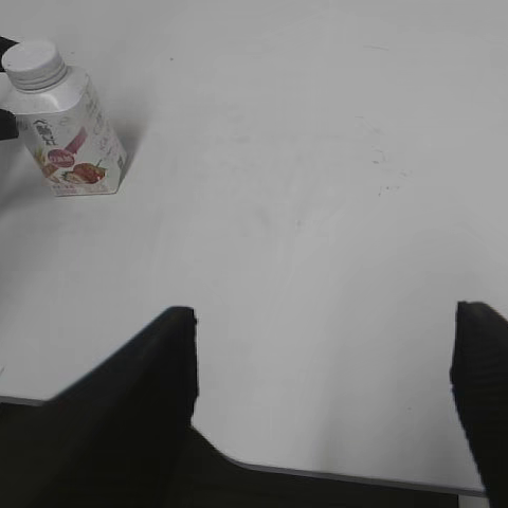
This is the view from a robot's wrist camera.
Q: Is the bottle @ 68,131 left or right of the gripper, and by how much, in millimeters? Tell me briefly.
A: Around 184 millimetres left.
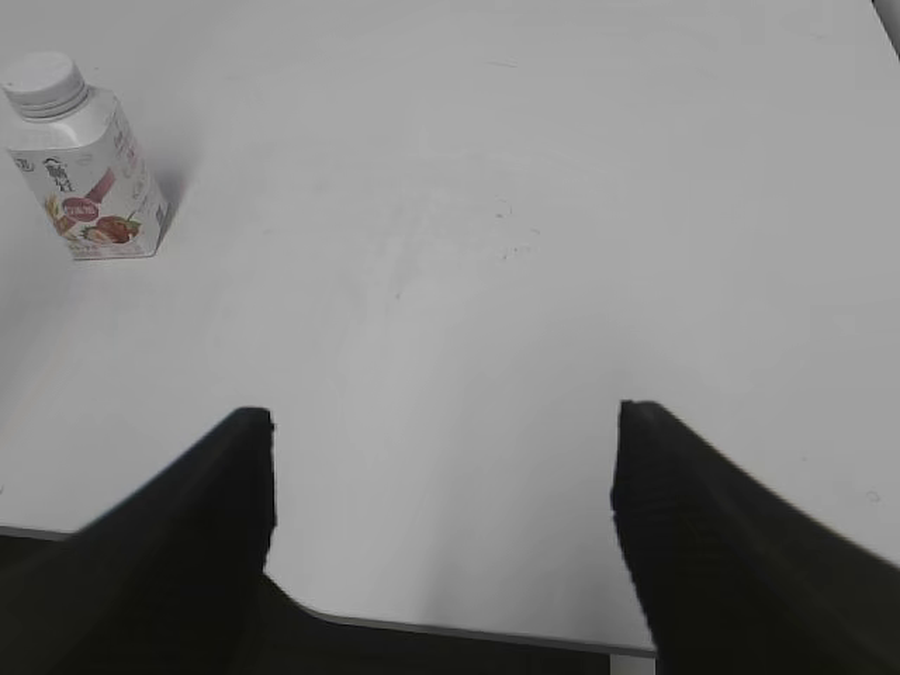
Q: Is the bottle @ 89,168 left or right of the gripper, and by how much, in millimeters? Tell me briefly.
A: Around 189 millimetres left.
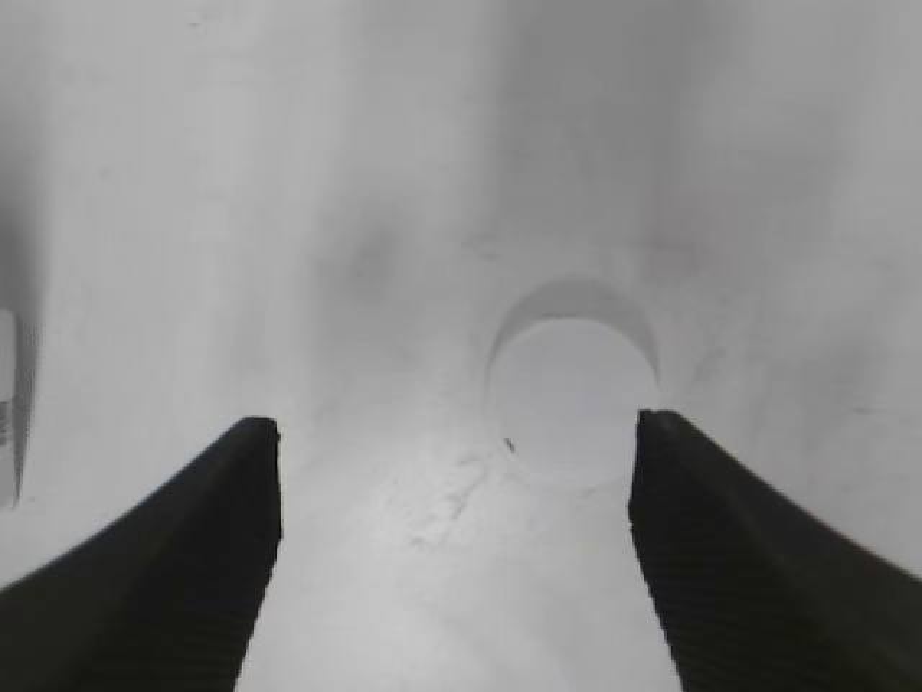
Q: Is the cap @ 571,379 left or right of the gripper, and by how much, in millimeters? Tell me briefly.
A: Around 25 millimetres right.
